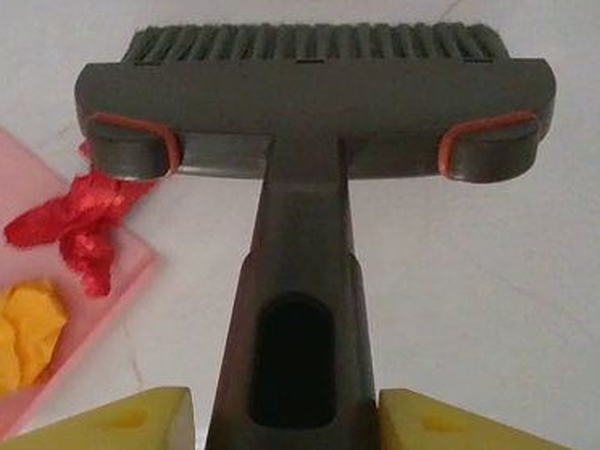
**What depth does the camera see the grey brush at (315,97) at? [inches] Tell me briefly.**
Maybe 7.1 in.

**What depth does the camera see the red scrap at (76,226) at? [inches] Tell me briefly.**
Maybe 10.1 in.

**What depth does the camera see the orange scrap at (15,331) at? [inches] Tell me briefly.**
Maybe 10.4 in.

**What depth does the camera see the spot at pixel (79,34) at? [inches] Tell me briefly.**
Maybe 10.3 in.

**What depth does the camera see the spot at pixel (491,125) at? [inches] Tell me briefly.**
Maybe 6.6 in.

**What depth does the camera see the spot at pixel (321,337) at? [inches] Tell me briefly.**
Maybe 3.9 in.

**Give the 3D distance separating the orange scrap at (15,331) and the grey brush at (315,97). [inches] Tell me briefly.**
Roughly 6.7 in in a straight line.

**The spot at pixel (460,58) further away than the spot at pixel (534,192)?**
No.

